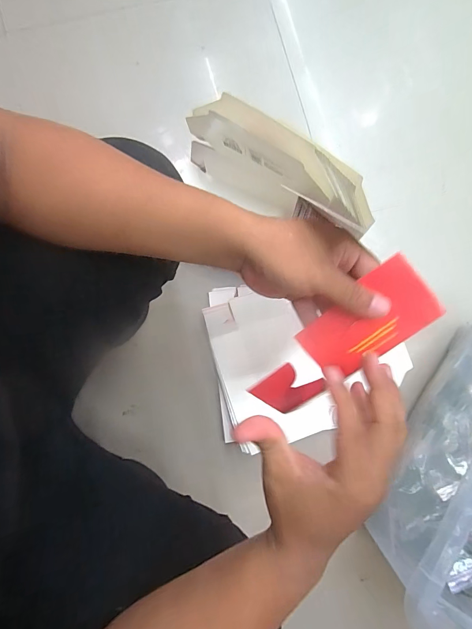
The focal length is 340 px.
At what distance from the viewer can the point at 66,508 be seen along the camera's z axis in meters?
0.367

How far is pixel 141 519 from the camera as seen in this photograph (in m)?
0.397

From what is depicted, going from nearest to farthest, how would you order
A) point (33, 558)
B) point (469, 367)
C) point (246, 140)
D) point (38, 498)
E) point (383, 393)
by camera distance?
point (383, 393), point (33, 558), point (38, 498), point (246, 140), point (469, 367)

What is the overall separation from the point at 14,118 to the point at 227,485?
60.4cm

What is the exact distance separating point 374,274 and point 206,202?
149mm

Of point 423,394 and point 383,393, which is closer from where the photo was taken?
point 383,393

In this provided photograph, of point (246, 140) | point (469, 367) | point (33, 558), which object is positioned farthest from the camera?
point (469, 367)

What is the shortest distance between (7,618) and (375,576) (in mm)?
632

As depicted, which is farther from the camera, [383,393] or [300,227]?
[300,227]

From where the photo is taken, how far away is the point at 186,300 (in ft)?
2.249

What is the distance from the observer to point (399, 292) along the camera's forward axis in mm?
269

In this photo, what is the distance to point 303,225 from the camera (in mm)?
263

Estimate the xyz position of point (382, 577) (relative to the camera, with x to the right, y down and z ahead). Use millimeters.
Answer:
(273, 491, 626)

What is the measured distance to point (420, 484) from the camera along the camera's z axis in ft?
1.848

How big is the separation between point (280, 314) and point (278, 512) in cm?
44.3

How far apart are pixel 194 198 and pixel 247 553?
0.289 metres

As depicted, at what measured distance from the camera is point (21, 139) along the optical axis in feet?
0.877

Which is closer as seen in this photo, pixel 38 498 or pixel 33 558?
pixel 33 558

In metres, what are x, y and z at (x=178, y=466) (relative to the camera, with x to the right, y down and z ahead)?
(-0.110, 0.288, 0.636)

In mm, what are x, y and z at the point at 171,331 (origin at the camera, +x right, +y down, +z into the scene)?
(-132, 35, 689)

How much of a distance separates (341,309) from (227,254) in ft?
0.354

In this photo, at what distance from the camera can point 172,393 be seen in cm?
68.0

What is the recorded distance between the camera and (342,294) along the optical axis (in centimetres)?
25.8
